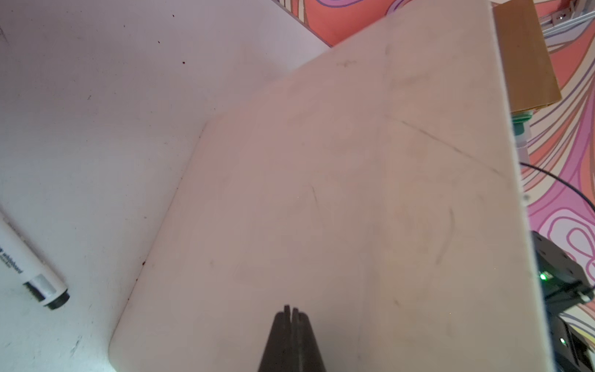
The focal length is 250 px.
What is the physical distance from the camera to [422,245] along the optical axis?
0.086m

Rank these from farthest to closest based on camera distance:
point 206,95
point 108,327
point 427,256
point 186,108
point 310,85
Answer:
point 206,95
point 186,108
point 108,327
point 310,85
point 427,256

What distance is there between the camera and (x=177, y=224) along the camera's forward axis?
0.224 meters

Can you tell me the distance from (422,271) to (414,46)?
0.332 feet

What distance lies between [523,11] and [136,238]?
0.660m

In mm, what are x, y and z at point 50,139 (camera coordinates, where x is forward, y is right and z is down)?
(192, -202, -35)

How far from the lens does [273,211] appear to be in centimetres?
14.0

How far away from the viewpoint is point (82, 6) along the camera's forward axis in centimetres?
22.1

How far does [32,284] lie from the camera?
0.166 meters

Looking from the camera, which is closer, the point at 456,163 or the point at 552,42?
the point at 456,163

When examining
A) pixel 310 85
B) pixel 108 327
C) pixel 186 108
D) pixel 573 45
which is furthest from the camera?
pixel 573 45

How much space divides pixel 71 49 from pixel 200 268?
0.718ft

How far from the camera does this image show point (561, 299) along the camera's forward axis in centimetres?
27.2

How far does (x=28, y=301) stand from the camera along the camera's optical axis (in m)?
0.172

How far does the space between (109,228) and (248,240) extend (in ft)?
0.525

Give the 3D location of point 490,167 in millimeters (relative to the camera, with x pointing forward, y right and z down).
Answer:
(84, 63, -6)

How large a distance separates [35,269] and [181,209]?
0.106m

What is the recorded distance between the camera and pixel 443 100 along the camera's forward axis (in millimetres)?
104

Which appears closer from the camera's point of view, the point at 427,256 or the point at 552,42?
the point at 427,256

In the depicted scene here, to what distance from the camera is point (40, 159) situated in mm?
186

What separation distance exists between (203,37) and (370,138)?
299 mm

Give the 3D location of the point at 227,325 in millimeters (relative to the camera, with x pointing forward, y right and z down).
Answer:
(126, -37, 68)

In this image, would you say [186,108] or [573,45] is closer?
[186,108]
